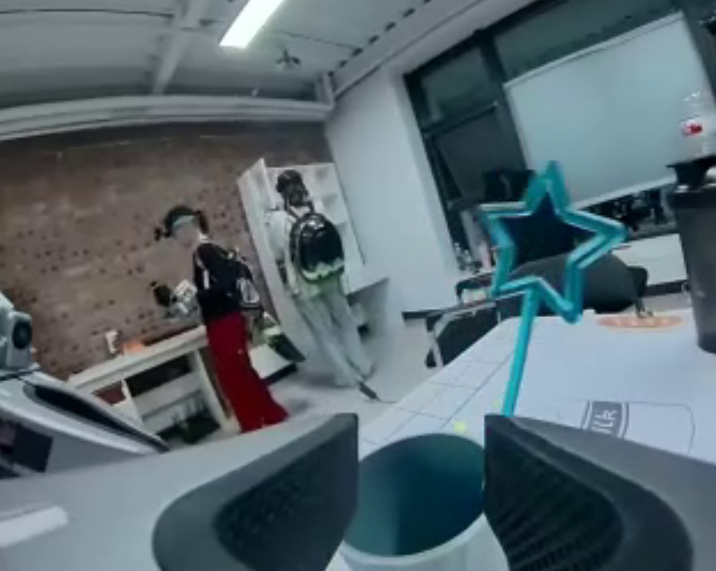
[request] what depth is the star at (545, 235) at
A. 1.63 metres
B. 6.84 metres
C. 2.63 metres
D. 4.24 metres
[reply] A. 1.63 metres
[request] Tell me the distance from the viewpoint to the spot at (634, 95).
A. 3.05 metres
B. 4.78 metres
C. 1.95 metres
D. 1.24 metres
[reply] C. 1.95 metres
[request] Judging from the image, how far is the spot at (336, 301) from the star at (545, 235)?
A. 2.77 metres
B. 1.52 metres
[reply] B. 1.52 metres
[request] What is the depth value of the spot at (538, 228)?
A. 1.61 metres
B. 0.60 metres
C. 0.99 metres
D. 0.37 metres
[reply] A. 1.61 metres
